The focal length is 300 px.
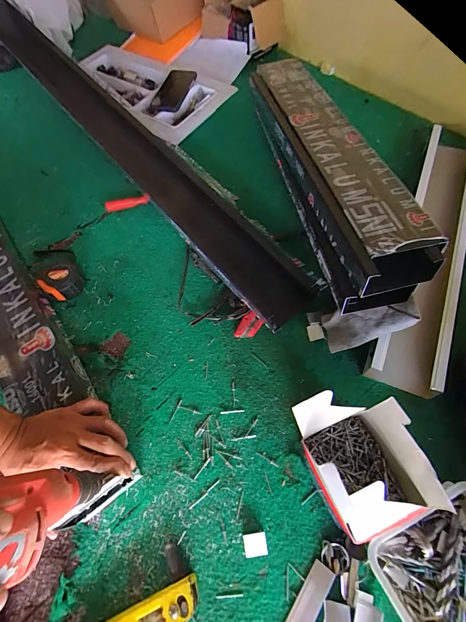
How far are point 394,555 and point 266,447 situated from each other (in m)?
0.194

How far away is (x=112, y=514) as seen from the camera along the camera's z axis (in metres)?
0.422

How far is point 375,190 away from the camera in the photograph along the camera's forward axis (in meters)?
0.473

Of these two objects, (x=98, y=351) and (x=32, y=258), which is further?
(x=32, y=258)

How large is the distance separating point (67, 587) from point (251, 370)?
37.6cm

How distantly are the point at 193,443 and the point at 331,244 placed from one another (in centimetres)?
37.4

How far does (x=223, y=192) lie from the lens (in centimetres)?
62.8

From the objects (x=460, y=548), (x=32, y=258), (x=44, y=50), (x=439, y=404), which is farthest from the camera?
(x=44, y=50)

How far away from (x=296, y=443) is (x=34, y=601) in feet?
1.316

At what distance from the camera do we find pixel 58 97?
751 mm

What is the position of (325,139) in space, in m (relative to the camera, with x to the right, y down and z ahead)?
(0.167, -0.308, 0.561)

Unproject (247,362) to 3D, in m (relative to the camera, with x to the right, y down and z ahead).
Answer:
(0.025, 0.088, 0.513)

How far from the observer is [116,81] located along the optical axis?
0.798 meters

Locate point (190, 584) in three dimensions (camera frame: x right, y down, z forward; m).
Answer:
(-0.052, 0.334, 0.362)

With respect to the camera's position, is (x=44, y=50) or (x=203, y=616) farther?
(x=44, y=50)

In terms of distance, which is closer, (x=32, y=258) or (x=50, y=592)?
(x=50, y=592)

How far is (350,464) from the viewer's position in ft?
1.313

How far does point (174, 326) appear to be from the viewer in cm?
55.0

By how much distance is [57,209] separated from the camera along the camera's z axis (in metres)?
0.700

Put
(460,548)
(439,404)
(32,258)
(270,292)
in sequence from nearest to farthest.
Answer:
1. (460,548)
2. (439,404)
3. (270,292)
4. (32,258)

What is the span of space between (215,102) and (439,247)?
58.7 cm

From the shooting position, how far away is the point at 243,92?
2.507 feet

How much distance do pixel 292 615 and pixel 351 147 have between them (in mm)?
692
